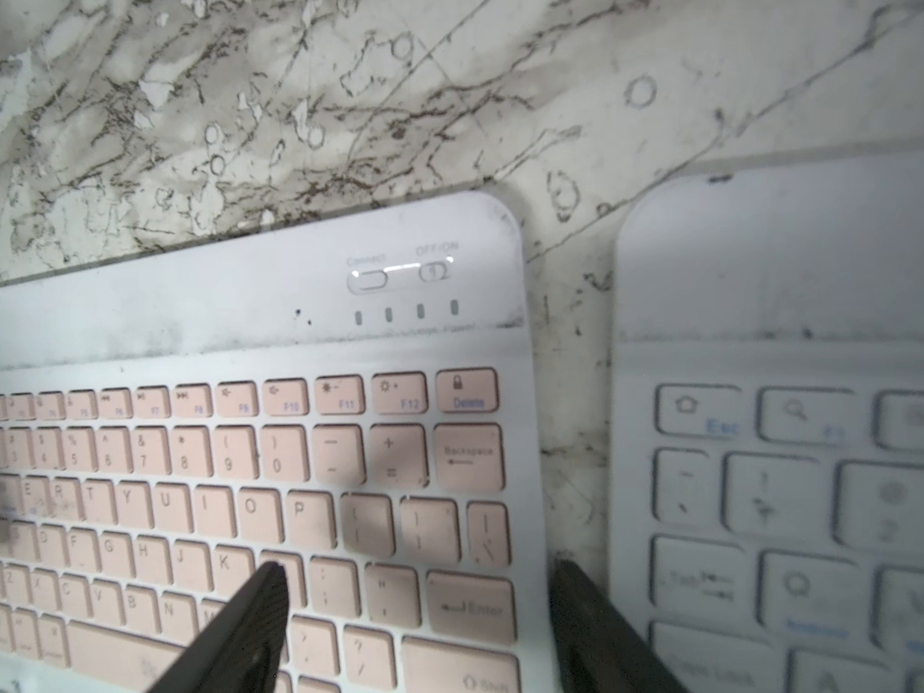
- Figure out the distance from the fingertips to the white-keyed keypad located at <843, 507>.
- My estimate: 82 millimetres.
